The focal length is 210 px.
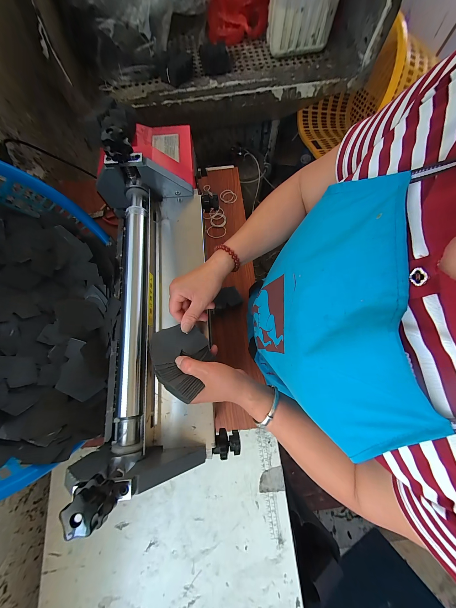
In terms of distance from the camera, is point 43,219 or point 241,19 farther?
point 241,19

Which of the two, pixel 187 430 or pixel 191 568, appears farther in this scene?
pixel 191 568

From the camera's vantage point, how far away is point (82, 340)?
0.47 m

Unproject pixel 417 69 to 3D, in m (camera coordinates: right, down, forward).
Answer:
(0.666, -0.825, 0.749)

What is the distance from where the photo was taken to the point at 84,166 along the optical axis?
36.32 inches

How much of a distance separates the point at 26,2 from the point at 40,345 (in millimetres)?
819

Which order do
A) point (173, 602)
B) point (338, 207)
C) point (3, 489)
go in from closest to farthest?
point (338, 207) → point (3, 489) → point (173, 602)

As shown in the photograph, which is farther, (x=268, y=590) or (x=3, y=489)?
(x=268, y=590)

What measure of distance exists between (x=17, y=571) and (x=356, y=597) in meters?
1.13

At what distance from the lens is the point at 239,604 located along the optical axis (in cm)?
43.8

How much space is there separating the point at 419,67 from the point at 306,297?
1.14m

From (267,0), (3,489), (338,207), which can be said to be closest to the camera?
(338,207)

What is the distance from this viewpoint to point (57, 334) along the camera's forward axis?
1.507ft

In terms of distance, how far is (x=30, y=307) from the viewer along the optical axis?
44.8 cm

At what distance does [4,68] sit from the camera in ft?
2.04

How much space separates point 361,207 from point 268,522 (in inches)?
25.34

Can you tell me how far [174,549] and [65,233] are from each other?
0.75 m

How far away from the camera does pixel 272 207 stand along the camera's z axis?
0.35 meters

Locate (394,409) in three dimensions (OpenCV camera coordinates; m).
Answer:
(0.120, 0.076, 0.153)

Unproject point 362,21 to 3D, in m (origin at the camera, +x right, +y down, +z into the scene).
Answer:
(0.435, -0.914, 0.689)

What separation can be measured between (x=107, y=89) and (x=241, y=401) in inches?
42.95

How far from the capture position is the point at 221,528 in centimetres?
47.5

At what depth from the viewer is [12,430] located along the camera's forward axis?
371mm
